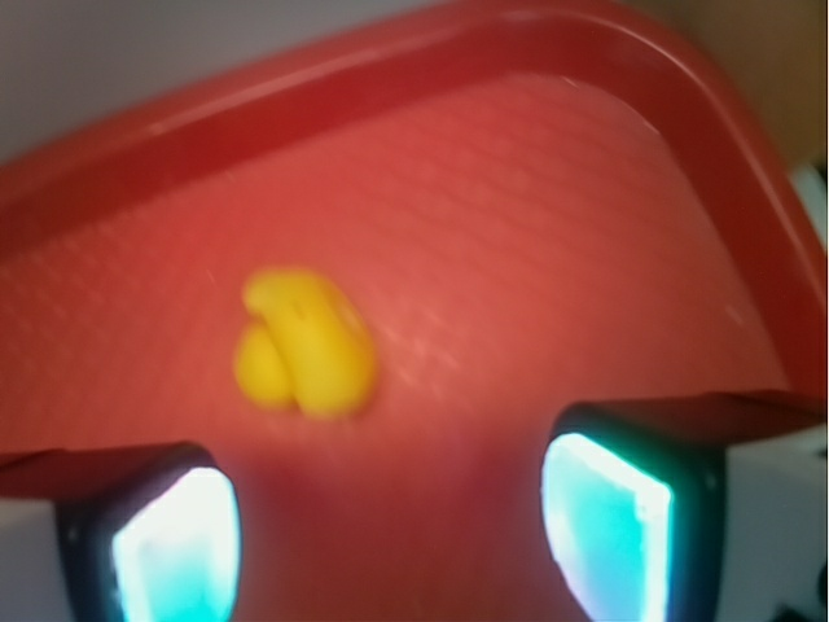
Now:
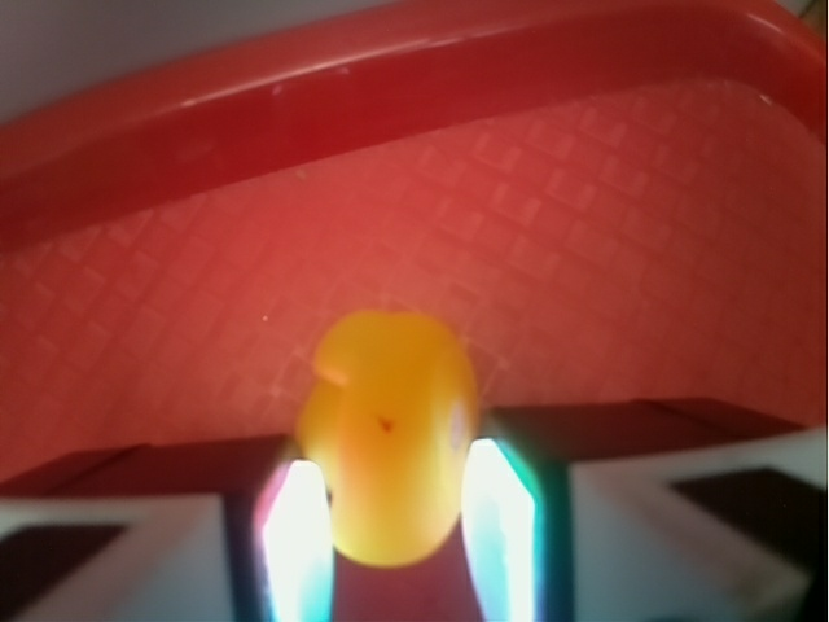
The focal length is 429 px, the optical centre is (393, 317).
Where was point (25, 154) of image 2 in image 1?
[39, 183]
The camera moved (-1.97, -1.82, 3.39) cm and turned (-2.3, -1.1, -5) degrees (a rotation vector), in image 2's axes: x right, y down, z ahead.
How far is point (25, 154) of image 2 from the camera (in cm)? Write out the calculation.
Match in image 1: (39, 183)
Lens distortion: too large to triangulate
Estimated depth ≈ 8.0 cm
